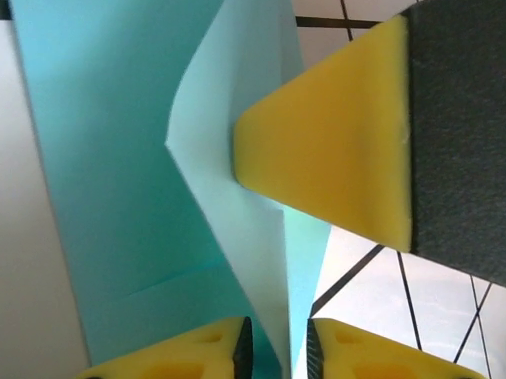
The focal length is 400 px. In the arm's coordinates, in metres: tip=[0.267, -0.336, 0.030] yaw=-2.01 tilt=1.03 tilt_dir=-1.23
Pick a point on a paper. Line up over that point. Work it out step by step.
Paper: at (112, 28)
Spot straight below the gripper: (219, 326)
Error right in the image ~ -0.037 m
Error up in the image ~ 0.070 m
Image right, in the arm's axes = (cos(yaw), sin(yaw)) = (cos(-2.01), sin(-2.01)) = (-0.425, -0.905)
Image up, in the arm's axes = (-sin(yaw), cos(yaw)) = (0.905, -0.425)
Move = error right * image right + error up * image up = -0.037 * (-0.425, -0.905) + 0.070 * (0.905, -0.425) = (0.079, 0.004) m
New position = tip + move = (0.267, -0.336) + (0.079, 0.004) = (0.346, -0.332) m
Distance to move = sqrt(0.079**2 + 0.004**2) = 0.079 m
Lined up before moving (within 0.02 m)? 0.079 >= 0.02, so no
